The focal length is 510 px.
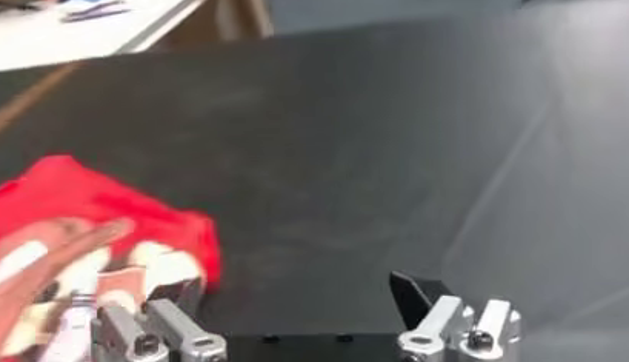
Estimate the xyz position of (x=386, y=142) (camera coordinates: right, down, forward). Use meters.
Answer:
(0.057, -0.031, 0.414)

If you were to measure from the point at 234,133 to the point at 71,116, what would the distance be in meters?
0.26

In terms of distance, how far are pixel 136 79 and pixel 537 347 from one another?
0.57 metres

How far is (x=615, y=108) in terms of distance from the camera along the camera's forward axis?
1.260 feet

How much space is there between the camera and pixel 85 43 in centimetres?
89.5

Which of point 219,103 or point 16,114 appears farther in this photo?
point 16,114

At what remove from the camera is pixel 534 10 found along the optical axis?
0.54 meters

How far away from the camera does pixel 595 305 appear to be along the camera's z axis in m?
0.26

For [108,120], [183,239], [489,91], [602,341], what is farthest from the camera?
[108,120]

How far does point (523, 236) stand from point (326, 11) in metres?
3.08

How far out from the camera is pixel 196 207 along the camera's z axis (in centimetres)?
40.1

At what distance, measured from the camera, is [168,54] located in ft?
2.32

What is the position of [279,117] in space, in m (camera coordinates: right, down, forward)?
(-0.035, -0.061, 0.486)

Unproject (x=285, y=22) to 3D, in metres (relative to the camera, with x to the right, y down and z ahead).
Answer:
(-0.193, -1.015, 3.217)

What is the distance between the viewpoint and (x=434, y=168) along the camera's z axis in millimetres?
375

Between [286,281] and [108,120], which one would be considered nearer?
[286,281]

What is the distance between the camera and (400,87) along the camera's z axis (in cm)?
47.9

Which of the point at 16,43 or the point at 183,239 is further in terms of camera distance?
the point at 16,43

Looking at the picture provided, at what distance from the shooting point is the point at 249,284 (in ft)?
1.06

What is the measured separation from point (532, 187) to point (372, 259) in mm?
115

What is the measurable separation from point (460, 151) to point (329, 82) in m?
0.18

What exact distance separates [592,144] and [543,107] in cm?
5.6

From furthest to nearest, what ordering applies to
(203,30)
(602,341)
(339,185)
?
(203,30)
(339,185)
(602,341)
